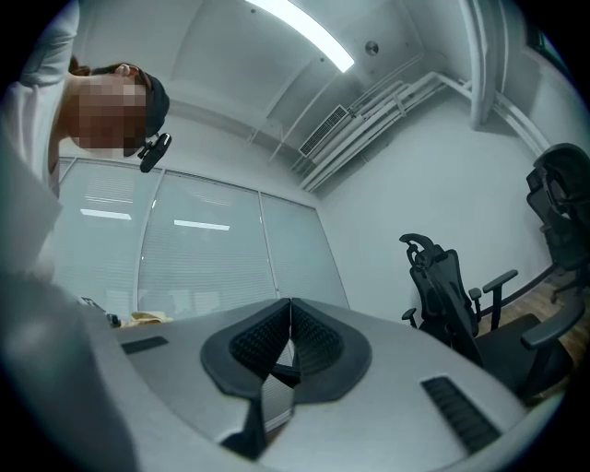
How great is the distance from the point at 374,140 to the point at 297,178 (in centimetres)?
159.3

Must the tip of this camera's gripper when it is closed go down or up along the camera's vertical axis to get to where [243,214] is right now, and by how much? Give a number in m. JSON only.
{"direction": "up", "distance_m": 0.262}

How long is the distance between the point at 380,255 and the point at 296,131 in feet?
8.130

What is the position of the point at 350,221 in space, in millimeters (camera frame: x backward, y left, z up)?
(-2201, -940, 198)

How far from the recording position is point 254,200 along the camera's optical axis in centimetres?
164.8

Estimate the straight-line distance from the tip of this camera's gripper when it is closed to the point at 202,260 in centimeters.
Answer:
113.7

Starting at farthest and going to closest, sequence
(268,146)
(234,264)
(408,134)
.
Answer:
(268,146), (408,134), (234,264)

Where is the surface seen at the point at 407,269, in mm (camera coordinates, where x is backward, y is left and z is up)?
(-1474, -1472, -466)

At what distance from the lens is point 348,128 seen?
5.396 ft

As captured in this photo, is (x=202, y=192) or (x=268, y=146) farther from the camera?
(x=268, y=146)

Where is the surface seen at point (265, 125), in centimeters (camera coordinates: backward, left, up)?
(-183.6, 45.3, 169.1)

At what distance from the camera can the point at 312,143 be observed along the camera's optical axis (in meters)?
1.854

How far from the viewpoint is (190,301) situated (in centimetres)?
78.3

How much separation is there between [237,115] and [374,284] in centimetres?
313.3

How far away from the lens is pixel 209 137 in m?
1.633

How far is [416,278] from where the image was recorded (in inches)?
45.06

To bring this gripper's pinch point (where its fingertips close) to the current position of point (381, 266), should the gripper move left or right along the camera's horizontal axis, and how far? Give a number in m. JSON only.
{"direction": "right", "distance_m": 1.220}

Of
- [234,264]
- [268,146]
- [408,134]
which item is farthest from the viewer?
[268,146]

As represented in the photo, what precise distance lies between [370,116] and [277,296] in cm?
256.9

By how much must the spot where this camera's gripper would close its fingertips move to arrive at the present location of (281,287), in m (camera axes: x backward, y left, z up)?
(-1.200, 0.114, -0.471)

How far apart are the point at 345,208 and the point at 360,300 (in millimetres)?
1500

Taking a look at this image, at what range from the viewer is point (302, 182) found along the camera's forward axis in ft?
7.987

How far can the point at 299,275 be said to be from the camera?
1.513 metres

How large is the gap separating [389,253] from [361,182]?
1249 millimetres

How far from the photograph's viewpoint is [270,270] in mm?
1325

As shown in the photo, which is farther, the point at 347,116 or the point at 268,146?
the point at 268,146

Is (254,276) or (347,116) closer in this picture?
(254,276)
